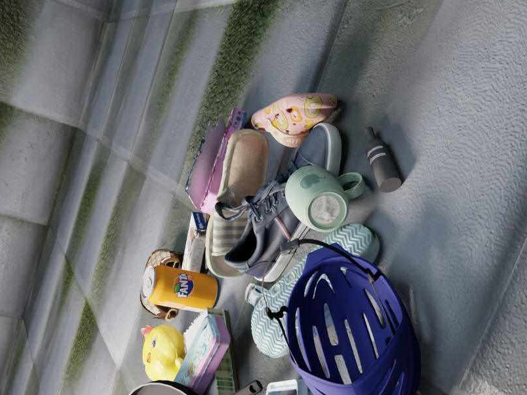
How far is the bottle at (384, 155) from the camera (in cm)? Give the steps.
Edge pixels: (367, 126), (393, 191)
Real span across the line of sight: about 9.8 cm
Span in the image = sqrt((393 - 367)^2 + (191 - 126)^2) = 70 px
Focal length: about 600 px
Depth = focal length * real span / span in the image = 600 * 9.8 / 70 = 84.0 cm
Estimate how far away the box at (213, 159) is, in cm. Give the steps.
Edge pixels: (235, 107), (199, 211)
Real span across the line of sight: about 22.3 cm
Span in the image = sqrt((235 - 199)^2 + (211 - 107)^2) = 110 px
Depth = focal length * real span / span in the image = 600 * 22.3 / 110 = 121.6 cm
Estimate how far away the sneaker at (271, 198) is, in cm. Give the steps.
Edge pixels: (328, 123), (241, 273)
Real span across the line of sight: about 28.5 cm
Span in the image = sqrt((328 - 241)^2 + (273 - 123)^2) = 173 px
Depth = focal length * real span / span in the image = 600 * 28.5 / 173 = 98.8 cm
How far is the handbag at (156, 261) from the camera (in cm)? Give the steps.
Edge pixels: (163, 248), (157, 319)
Real span across the line of sight: about 16.5 cm
Span in the image = sqrt((163 - 157)^2 + (319 - 248)^2) = 71 px
Depth = focal length * real span / span in the image = 600 * 16.5 / 71 = 139.4 cm
